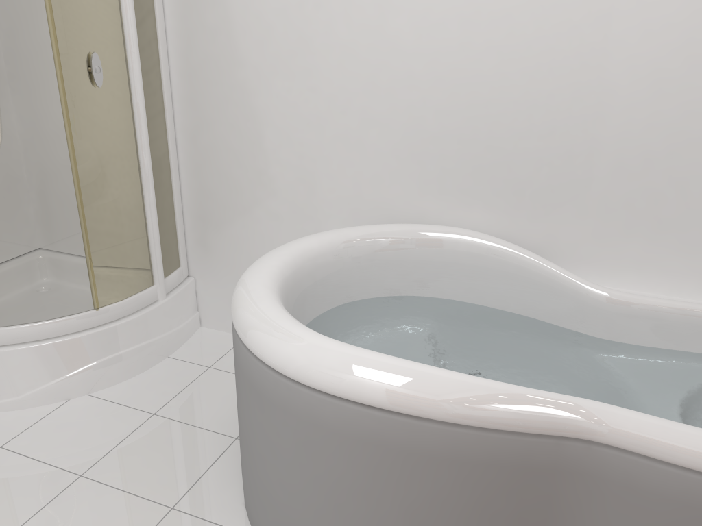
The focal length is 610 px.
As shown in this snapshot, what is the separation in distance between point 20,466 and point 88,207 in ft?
2.76

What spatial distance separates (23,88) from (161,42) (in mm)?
807

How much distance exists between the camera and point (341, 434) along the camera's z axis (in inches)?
48.9

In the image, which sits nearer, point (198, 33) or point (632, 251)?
point (632, 251)

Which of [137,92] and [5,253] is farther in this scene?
[5,253]

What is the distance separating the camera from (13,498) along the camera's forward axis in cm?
173

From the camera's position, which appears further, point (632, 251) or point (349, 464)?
point (632, 251)

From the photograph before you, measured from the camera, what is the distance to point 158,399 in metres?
2.19

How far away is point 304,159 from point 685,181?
4.07 feet

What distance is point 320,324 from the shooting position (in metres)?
1.81

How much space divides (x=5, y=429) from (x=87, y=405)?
0.85 ft

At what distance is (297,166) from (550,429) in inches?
54.7

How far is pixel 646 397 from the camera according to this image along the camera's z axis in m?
1.50

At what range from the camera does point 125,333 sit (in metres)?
2.25

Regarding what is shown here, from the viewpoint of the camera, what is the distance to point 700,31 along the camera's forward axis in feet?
5.37

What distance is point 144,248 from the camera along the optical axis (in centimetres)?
229

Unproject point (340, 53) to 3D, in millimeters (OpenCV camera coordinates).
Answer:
(-36, -703, 2040)

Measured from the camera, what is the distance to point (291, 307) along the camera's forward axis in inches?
66.1

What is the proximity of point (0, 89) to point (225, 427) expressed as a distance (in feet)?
5.83

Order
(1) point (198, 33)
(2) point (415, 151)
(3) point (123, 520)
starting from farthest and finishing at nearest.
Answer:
1. (1) point (198, 33)
2. (2) point (415, 151)
3. (3) point (123, 520)

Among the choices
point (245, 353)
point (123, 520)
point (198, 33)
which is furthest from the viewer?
point (198, 33)

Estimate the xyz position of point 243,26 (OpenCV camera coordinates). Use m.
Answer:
(-0.38, -0.83, 2.14)

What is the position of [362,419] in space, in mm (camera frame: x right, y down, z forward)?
(24, 311, 1208)
